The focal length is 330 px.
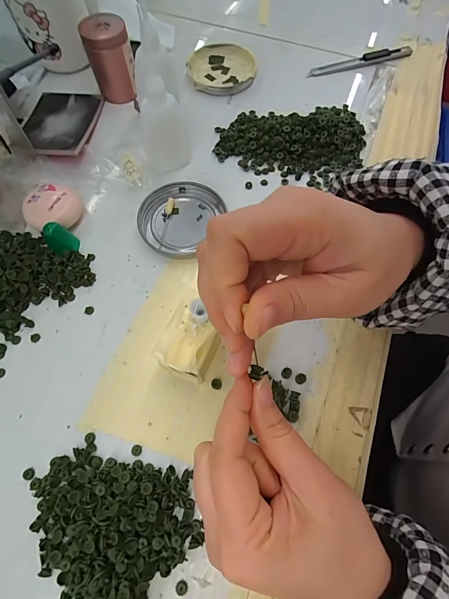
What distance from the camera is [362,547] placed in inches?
5.81

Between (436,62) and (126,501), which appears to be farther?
(436,62)

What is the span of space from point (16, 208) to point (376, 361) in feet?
1.10

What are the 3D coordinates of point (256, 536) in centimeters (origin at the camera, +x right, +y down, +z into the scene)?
(1.3, 9.9, 13.5)

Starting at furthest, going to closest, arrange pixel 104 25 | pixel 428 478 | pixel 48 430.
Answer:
pixel 104 25, pixel 428 478, pixel 48 430

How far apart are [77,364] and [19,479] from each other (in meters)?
0.08

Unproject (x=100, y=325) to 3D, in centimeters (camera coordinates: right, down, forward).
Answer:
(-10.0, 2.2, 26.7)

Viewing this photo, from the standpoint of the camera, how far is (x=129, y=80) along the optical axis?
0.36 m

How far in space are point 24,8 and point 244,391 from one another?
1.404 feet

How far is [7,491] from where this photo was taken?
0.722ft

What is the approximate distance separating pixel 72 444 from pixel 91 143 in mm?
282

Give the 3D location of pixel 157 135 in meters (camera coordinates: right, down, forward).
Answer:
(-0.060, -0.147, 0.298)

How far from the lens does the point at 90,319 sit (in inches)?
10.61

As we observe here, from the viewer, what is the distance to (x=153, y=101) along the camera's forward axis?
273mm

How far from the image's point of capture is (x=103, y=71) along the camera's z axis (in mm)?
348

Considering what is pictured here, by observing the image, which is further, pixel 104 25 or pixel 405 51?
pixel 405 51

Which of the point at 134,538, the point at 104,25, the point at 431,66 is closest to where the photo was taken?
the point at 134,538

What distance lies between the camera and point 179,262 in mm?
288

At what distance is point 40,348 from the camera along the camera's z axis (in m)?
0.26

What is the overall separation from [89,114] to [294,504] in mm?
398

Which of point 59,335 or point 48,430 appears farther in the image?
point 59,335

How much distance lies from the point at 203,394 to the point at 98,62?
34.5cm

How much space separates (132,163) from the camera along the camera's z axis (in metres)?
0.33
